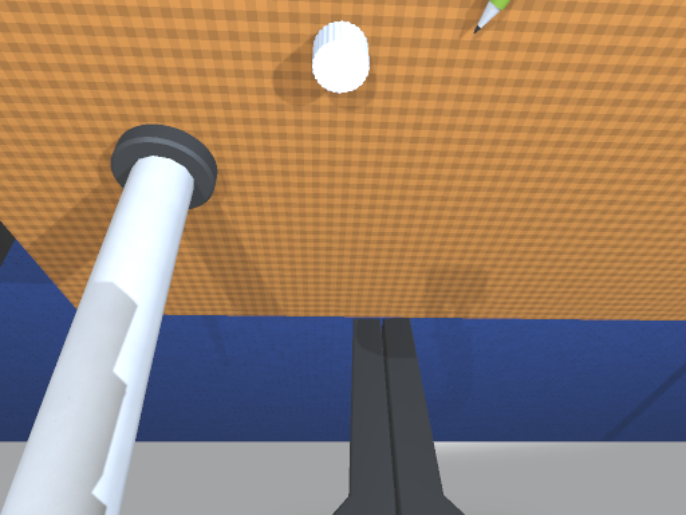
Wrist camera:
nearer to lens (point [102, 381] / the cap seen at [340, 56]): point [102, 381]
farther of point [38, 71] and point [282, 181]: point [282, 181]
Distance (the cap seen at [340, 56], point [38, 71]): 9 in
